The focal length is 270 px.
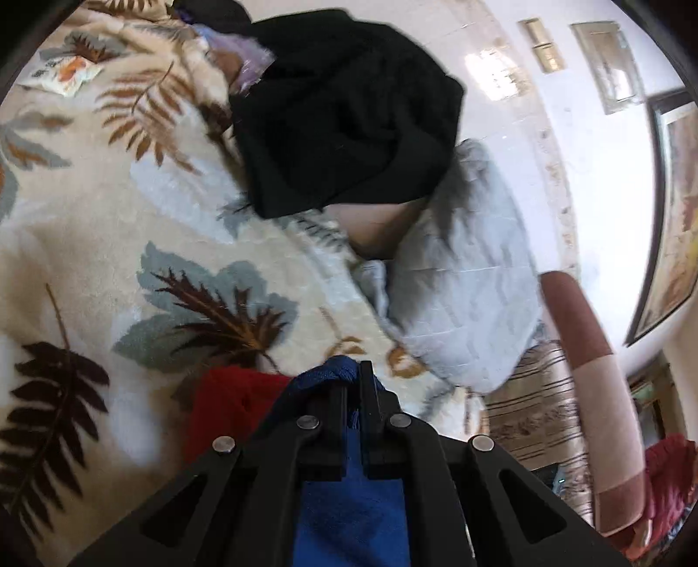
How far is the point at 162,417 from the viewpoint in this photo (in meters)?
0.118

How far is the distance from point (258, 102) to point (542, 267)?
1.073 metres

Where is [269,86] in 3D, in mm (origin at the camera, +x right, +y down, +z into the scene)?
(-105, -286, 264)

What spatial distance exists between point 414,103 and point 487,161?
0.196m

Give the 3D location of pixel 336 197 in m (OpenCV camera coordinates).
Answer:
(-0.017, -0.150, 0.375)

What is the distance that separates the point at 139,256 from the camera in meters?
0.142

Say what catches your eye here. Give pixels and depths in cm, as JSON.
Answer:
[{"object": "grey quilted pillow", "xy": [470, 279], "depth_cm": 39.5}, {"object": "black garment", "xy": [344, 109], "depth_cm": 28.0}, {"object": "striped sofa", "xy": [545, 406], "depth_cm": 57.6}, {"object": "leaf-patterned blanket", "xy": [131, 244], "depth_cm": 13.8}]

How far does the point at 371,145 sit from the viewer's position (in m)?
0.318

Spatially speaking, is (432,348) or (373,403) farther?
(432,348)

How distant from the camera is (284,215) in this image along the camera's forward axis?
0.300 meters

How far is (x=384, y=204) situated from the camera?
1.363ft

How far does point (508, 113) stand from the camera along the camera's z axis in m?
0.493

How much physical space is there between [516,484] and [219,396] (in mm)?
130

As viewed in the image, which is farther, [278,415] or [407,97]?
[407,97]

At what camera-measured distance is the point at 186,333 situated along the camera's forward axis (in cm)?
15.6

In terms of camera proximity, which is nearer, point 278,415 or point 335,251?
point 278,415

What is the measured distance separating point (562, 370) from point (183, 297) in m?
0.929

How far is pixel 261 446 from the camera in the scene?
71 millimetres
